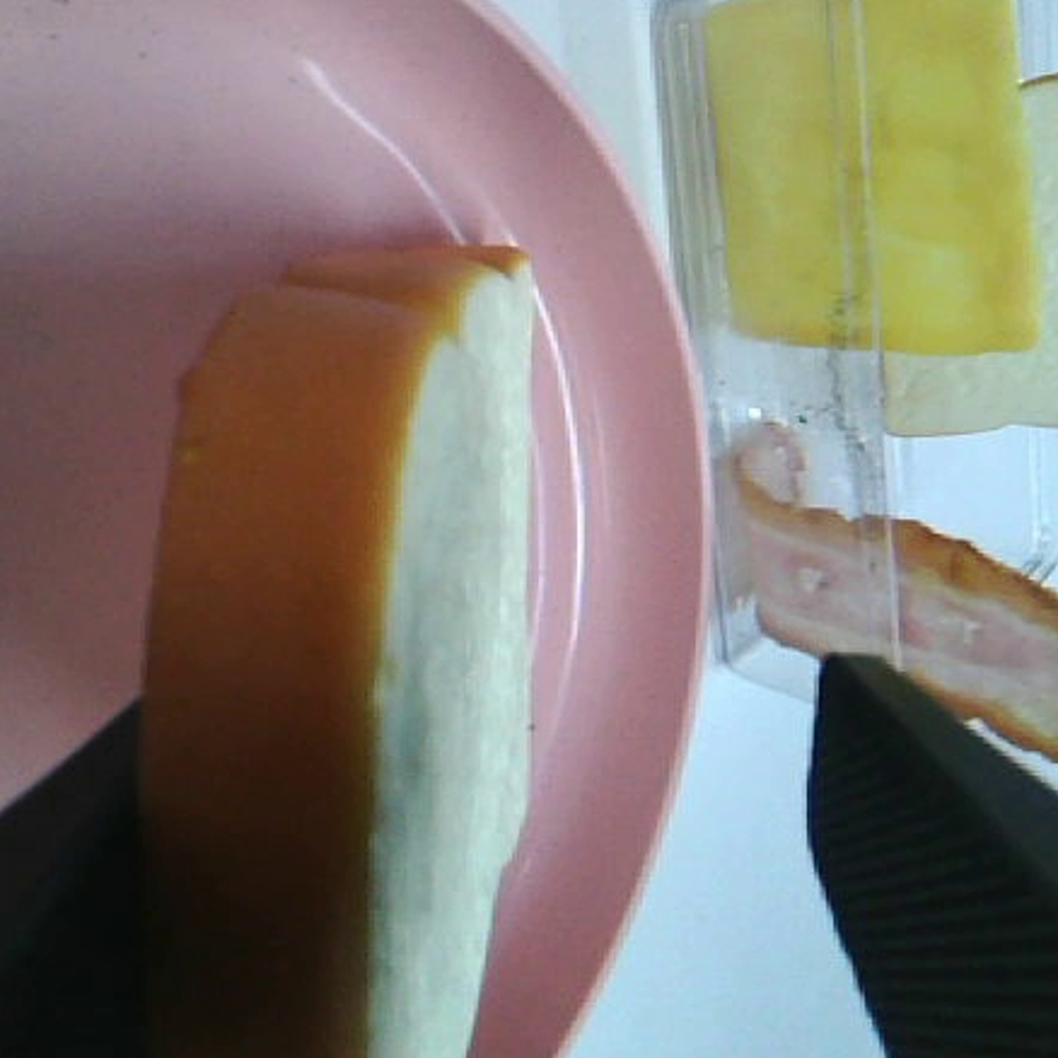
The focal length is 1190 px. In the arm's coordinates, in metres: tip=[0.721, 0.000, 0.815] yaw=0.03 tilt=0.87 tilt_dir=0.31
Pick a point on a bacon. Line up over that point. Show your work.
Bacon: pixel (1020, 665)
Going straight down, the gripper lands at: (89, 595)
Gap right in the image: about 0.172 m
Gap up in the image: about -0.036 m
Image right, in the arm's axes = (cos(yaw), sin(yaw)) = (cos(0.03), sin(0.03)) = (1.000, 0.030)
Image up, in the arm's axes = (-sin(yaw), cos(yaw)) = (-0.030, 1.000)
Move = gap right * image right + gap up * image up = 0.172 * (1.000, 0.030) + (-0.036) * (-0.030, 1.000) = (0.173, -0.031) m
New position = tip + move = (0.721, 0.000) + (0.173, -0.031) = (0.894, -0.031) m
Length of the move = sqrt(0.173^2 + (-0.031)^2) = 0.176 m
Lined up before the move (within 0.02 m)? 0.176 >= 0.02, so no
